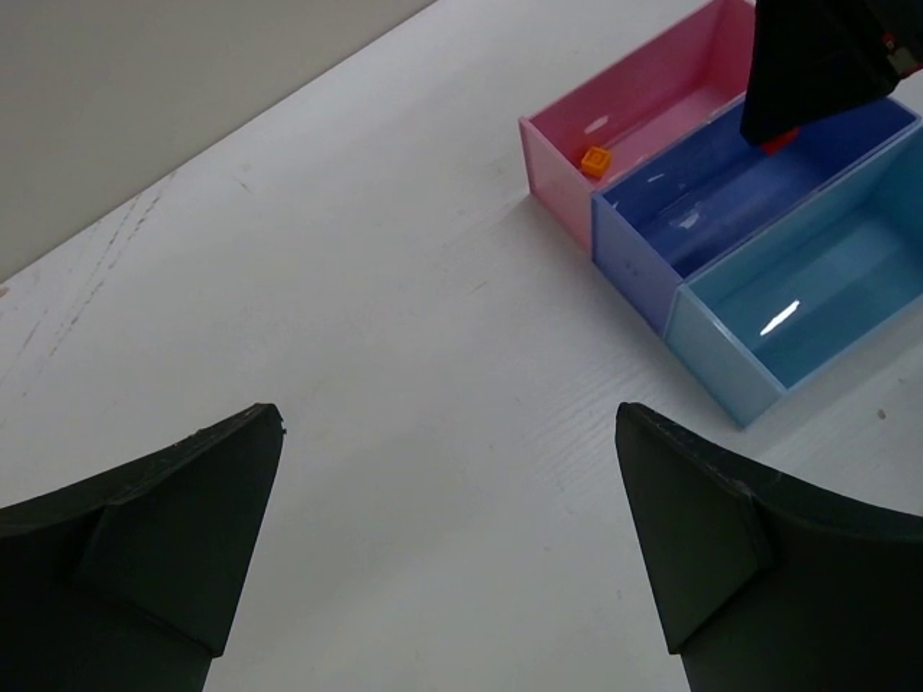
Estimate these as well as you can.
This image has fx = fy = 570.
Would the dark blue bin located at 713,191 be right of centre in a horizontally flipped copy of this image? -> no
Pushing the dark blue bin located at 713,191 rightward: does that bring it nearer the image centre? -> no
